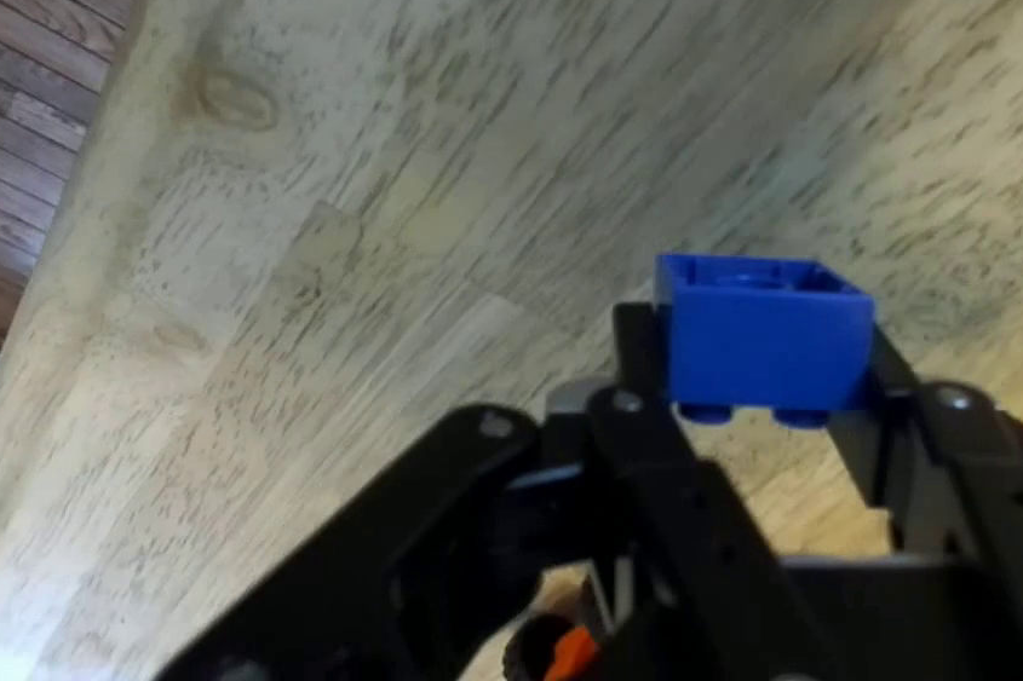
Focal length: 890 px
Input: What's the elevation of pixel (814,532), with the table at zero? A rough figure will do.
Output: 0 cm
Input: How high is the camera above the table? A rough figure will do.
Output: 15 cm
